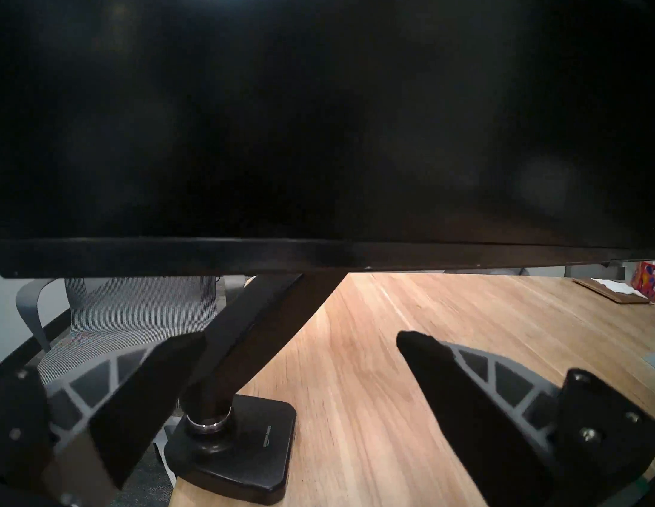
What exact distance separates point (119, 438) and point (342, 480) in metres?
0.240

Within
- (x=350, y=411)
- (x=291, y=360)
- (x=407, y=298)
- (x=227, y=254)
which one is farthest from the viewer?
(x=407, y=298)

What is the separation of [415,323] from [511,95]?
46.0cm

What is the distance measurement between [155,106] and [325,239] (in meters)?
0.074

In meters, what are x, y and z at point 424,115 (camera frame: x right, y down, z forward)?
(0.039, -0.055, 0.115)

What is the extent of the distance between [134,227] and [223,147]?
0.040m

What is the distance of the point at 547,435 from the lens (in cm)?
5.2

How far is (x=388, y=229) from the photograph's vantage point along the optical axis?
122 mm

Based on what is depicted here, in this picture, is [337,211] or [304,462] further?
[304,462]

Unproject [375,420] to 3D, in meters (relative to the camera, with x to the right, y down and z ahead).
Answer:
(0.054, 0.181, 0.303)

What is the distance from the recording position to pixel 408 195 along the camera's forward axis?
0.121 metres

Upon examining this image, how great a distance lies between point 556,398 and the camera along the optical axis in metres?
0.059

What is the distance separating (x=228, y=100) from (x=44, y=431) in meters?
0.100

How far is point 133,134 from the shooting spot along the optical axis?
0.081 m

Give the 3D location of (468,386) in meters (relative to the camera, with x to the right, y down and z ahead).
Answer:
(0.037, 0.034, 0.073)

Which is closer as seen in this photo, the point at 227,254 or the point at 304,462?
the point at 227,254

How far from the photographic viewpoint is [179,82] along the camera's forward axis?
8.3 cm

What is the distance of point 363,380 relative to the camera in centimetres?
36.6

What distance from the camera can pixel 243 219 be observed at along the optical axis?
0.101 meters

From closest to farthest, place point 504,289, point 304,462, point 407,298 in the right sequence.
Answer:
point 304,462
point 407,298
point 504,289

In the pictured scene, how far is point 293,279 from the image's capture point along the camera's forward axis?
23.8 centimetres

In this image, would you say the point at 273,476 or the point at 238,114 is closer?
the point at 238,114

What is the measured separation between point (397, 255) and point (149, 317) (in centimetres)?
97.0
